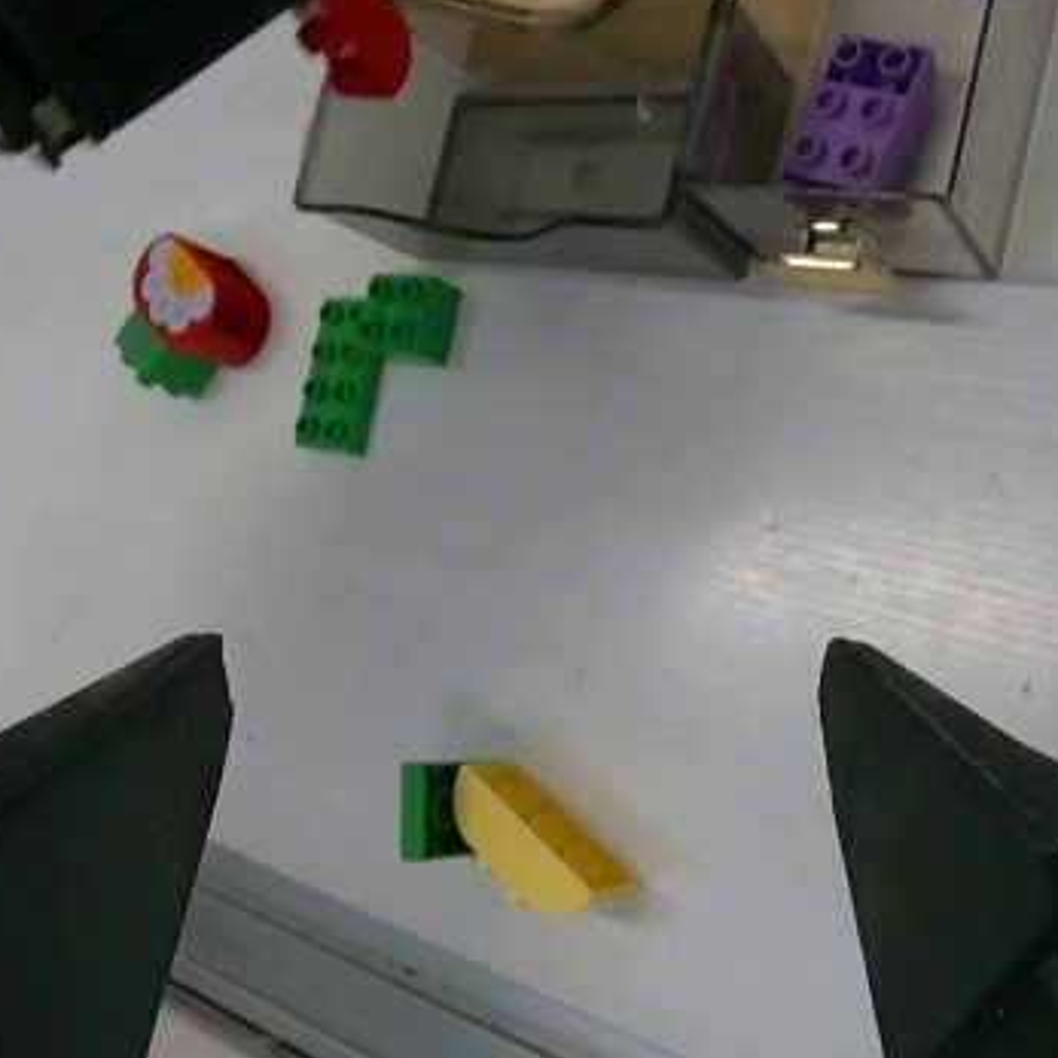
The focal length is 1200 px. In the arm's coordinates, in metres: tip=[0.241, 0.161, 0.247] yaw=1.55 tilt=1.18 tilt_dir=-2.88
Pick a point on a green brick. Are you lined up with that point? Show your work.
Green brick: pixel (428, 818)
Spot straight below the gripper: (1004, 733)
Error right in the image ≈ -0.177 m
Error up in the image ≈ -0.026 m
Image right, in the arm's axes = (cos(yaw), sin(yaw)) = (cos(1.55), sin(1.55)) = (0.021, 1.000)
Image up, in the arm's axes = (-sin(yaw), cos(yaw)) = (-1.000, 0.021)
Move = error right × image right + error up × image up = -0.177 × (0.021, 1.000) + (-0.026) × (-1.000, 0.021) = (0.022, -0.178) m
Goal = tip + move = (0.241, 0.161) + (0.022, -0.178) = (0.263, -0.017) m
Distance to move = √(0.022² + (-0.178)²) = 0.179 m
Lined up (within 0.02 m)? 0.179 ≥ 0.02, so no
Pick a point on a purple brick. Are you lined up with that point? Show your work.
Purple brick: pixel (861, 132)
Spot straight below the gripper: (1004, 733)
Error right in the image ≈ -0.023 m
Error up in the image ≈ 0.181 m
Image right, in the arm's axes = (cos(yaw), sin(yaw)) = (cos(1.55), sin(1.55)) = (0.021, 1.000)
Image up, in the arm's axes = (-sin(yaw), cos(yaw)) = (-1.000, 0.021)
Move = error right × image right + error up × image up = -0.023 × (0.021, 1.000) + 0.181 × (-1.000, 0.021) = (-0.181, -0.019) m
Goal = tip + move = (0.241, 0.161) + (-0.181, -0.019) = (0.060, 0.142) m
Distance to move = √((-0.181)² + (-0.019)²) = 0.182 m
Lined up (within 0.02 m)? 0.182 ≥ 0.02, so no
